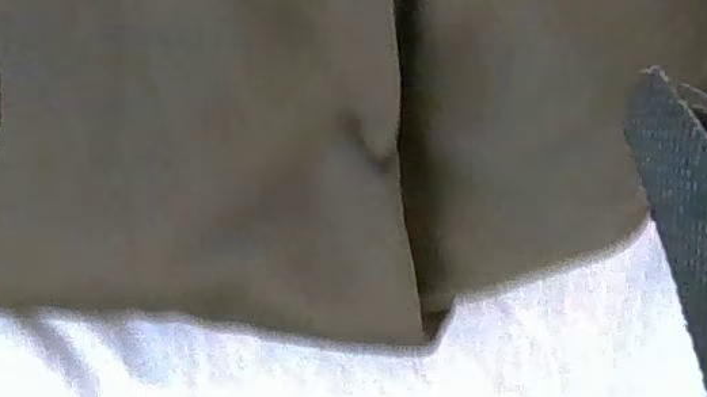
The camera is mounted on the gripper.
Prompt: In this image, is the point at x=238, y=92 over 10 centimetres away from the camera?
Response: Yes.

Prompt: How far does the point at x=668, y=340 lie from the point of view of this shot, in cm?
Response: About 32.3 centimetres.

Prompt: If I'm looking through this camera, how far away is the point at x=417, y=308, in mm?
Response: About 314 millimetres.

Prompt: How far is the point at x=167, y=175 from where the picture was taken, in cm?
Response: Looks like 30.5 centimetres.

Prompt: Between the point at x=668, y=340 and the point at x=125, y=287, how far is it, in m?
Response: They're about 0.192 metres apart.

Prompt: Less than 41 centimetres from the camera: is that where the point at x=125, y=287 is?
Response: Yes.

